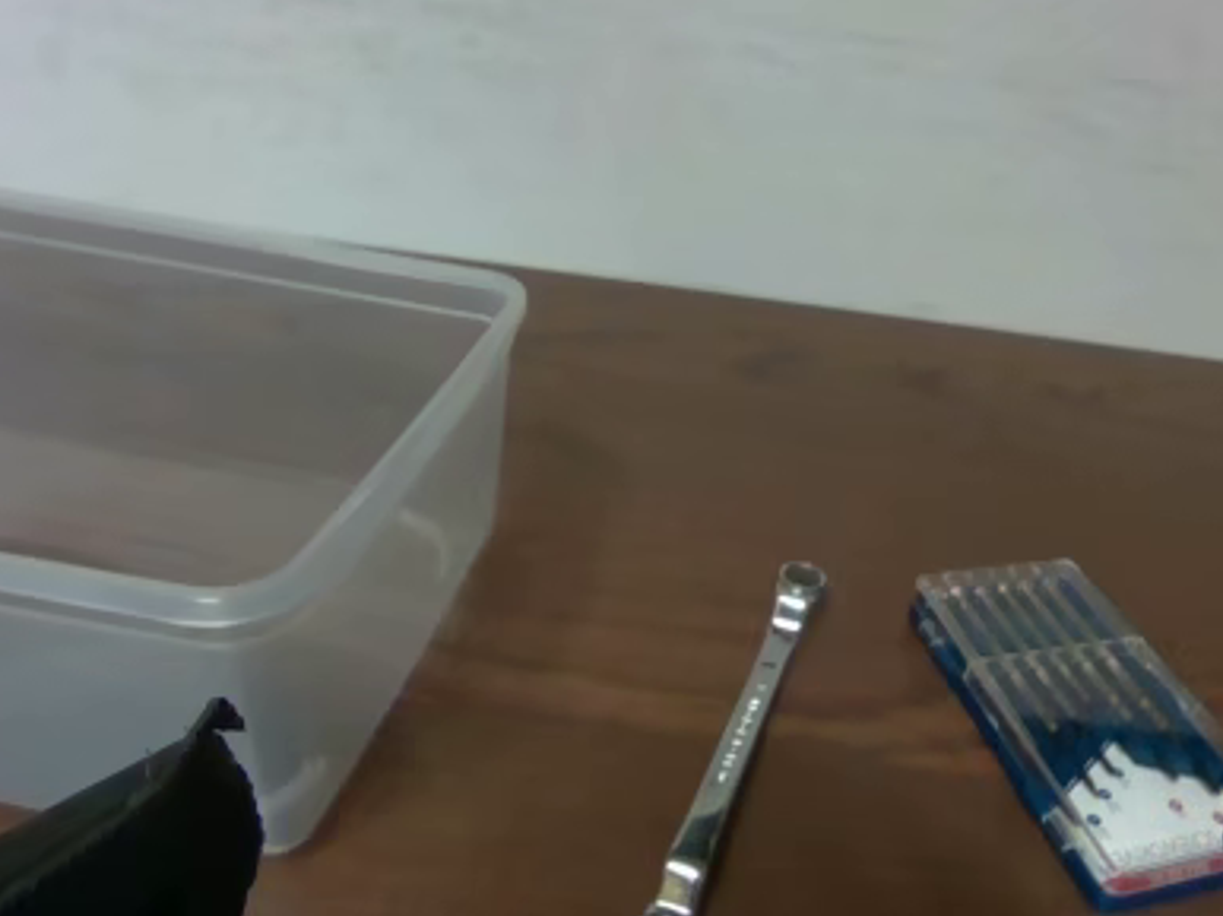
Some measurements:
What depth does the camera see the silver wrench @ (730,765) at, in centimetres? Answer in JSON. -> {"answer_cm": 31.4}
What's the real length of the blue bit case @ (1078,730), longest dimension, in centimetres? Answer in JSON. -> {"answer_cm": 13.4}
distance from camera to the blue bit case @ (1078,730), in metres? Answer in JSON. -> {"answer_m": 0.332}
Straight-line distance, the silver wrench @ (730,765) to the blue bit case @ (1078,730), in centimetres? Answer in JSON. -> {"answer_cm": 11.5}
